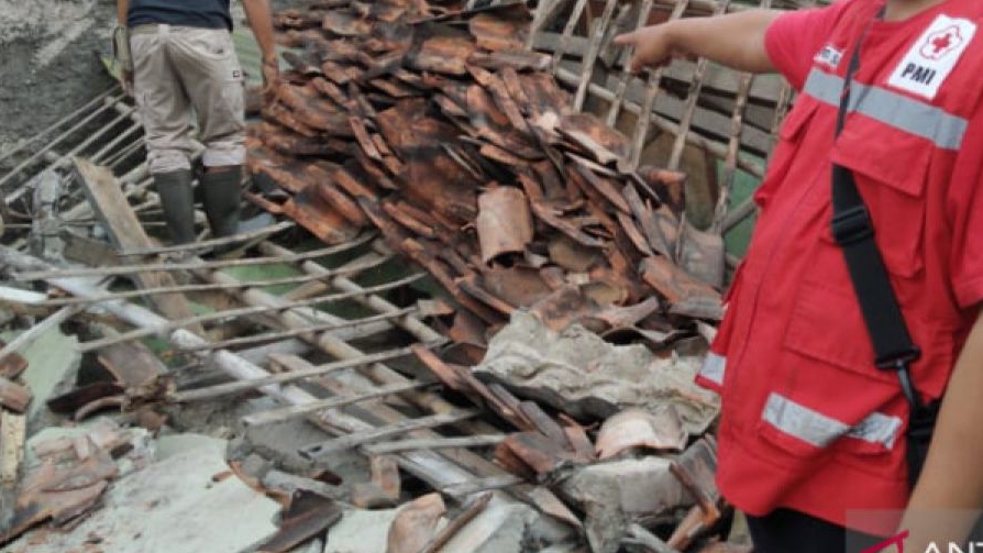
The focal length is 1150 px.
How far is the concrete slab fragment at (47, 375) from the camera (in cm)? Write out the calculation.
Endpoints: (44, 332), (43, 412)
Actual size: about 30.0 cm
Apparent size = sqrt((44 - 43)^2 + (412 - 332)^2) = 80 px
Depth = focal length * actual size / apparent size = 1150 * 30.0 / 80 = 431.2 cm
